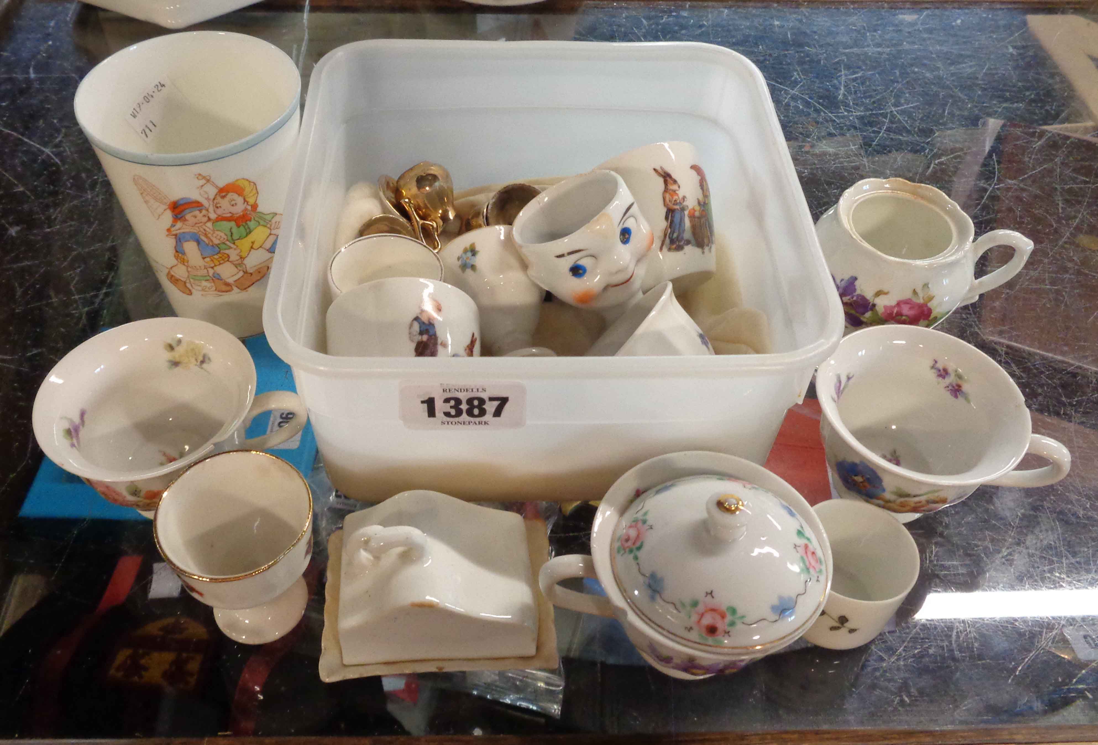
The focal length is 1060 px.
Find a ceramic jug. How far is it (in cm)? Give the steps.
Pixel: (908, 253)
Edges: (820, 242), (1020, 268)
Span in the image = sqrt((1020 - 820)^2 + (268 - 242)^2) = 202 px
Real span ≈ 7.7 cm
Distance = focal length * real span / span in the image = 1060 * 7.7 / 202 = 40.4 cm
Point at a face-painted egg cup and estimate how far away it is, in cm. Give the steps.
Pixel: (586, 242)
Edges: (553, 186), (624, 311)
Span in the image = sqrt((624 - 553)^2 + (311 - 186)^2) = 144 px
Real span ≈ 4.9 cm
Distance = focal length * real span / span in the image = 1060 * 4.9 / 144 = 36.1 cm
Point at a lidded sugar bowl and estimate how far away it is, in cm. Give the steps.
Pixel: (702, 564)
Edges: (546, 564), (829, 566)
Span in the image = sqrt((829 - 546)^2 + (566 - 564)^2) = 283 px
Real span ≈ 8.1 cm
Distance = focal length * real span / span in the image = 1060 * 8.1 / 283 = 30.3 cm
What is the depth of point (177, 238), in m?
0.373
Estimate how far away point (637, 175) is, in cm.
38.2
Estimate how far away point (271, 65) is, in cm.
40.9
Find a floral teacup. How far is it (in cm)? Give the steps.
Pixel: (153, 406)
Edges: (34, 430), (295, 395)
Span in the image = sqrt((295 - 34)^2 + (430 - 395)^2) = 263 px
Real span ≈ 9.1 cm
Distance = focal length * real span / span in the image = 1060 * 9.1 / 263 = 36.7 cm
